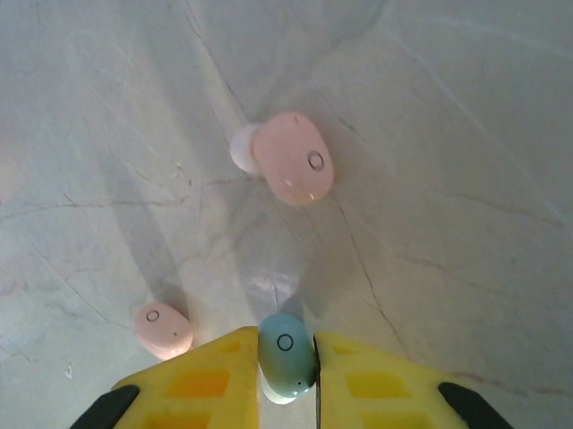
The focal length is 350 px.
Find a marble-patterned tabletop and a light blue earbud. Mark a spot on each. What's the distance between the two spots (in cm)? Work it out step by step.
Marble-patterned tabletop: at (448, 134), depth ~ 7.3 cm
Light blue earbud: at (286, 353), depth ~ 8.6 cm
Offset across the image ~ 6.1 cm
Depth offset = 8.6 - 7.3 = 1.3 cm
Distance = sqrt(offset across the image**2 + depth offset**2) = sqrt(6.1**2 + 1.3**2) = 6.2 cm
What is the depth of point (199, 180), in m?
0.108
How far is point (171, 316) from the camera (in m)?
0.117
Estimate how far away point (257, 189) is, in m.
0.098
